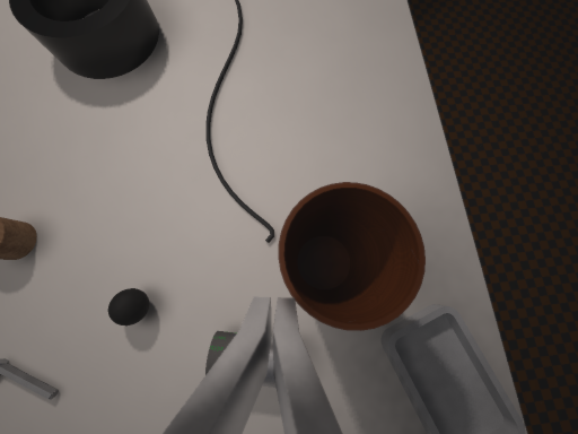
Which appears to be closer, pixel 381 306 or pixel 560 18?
pixel 381 306

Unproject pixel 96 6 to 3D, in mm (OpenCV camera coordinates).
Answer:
(-212, -232, 286)

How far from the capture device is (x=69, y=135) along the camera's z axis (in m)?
0.256

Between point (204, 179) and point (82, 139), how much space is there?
0.422 ft

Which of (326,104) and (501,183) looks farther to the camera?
(501,183)

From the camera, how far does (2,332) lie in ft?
0.705

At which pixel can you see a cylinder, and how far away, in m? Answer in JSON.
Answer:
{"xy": [16, 239], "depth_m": 0.214}

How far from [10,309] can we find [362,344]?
298mm

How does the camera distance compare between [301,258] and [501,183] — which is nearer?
[301,258]

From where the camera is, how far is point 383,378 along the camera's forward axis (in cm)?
21.1

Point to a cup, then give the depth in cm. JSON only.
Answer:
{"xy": [351, 255], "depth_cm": 22.3}

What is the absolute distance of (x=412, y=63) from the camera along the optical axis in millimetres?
279

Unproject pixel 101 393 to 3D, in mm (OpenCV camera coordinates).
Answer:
(-149, 140, 206)

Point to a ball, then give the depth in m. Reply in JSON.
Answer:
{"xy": [129, 306], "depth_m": 0.196}

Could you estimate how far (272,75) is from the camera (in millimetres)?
274

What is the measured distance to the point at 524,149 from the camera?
1037 millimetres

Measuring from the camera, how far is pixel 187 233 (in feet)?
0.772

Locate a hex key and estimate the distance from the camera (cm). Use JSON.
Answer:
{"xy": [27, 380], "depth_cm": 20.2}

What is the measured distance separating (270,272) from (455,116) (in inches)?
46.64

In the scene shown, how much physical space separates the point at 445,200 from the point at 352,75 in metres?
0.160

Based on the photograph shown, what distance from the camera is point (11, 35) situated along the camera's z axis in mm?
281
